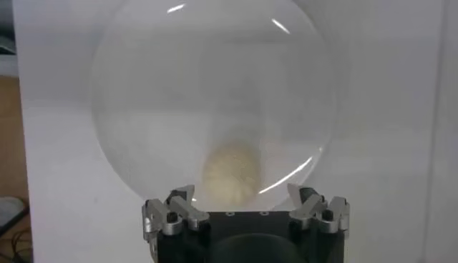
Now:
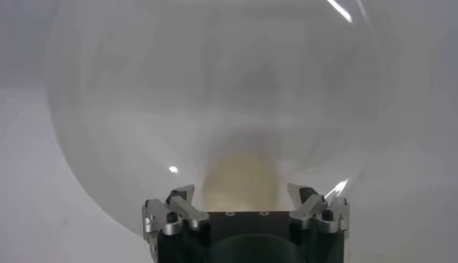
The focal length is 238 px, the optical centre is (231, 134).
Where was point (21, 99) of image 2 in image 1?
[69, 106]
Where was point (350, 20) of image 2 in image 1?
[308, 48]
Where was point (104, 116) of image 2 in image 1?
[130, 118]
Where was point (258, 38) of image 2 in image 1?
[242, 62]
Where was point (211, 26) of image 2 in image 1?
[208, 53]
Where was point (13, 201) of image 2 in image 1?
[60, 183]
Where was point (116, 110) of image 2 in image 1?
[139, 113]
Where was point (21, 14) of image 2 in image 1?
[72, 45]
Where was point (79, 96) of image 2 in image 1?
[112, 104]
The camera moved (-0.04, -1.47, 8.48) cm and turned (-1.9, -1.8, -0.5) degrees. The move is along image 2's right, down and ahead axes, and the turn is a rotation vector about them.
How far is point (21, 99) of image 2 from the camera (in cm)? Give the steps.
Same point in image 1: (69, 106)
Lens distortion: small
Corrected for the turn = (69, 106) rotated by (1.9, 1.8, 0.5) degrees = (79, 97)
Parallax in x = 79 - 21 = 58 px
Pixels from centre = 79 - 231 = -152 px
Depth = (focal length * move right - pixels from centre * move ahead) / parallax = (238 * (-0.04) - (-152) * 8.48) / 58 = (-9.52 - (-1288.96)) / 58 = 1279.44 / 58 = 22.1 cm
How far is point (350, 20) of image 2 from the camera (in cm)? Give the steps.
Same point in image 1: (308, 48)
Lens distortion: small
Corrected for the turn = (308, 48) rotated by (1.9, 1.8, 0.5) degrees = (318, 39)
Parallax in x = 318 - 350 = -32 px
Pixels from centre = 318 - 231 = 87 px
Depth = (focal length * move right - pixels from centre * move ahead) / parallax = (238 * (-0.04) - 87 * 8.48) / (-32) = (-9.52 - 737.76) / (-32) = -747.28 / (-32) = 23.4 cm
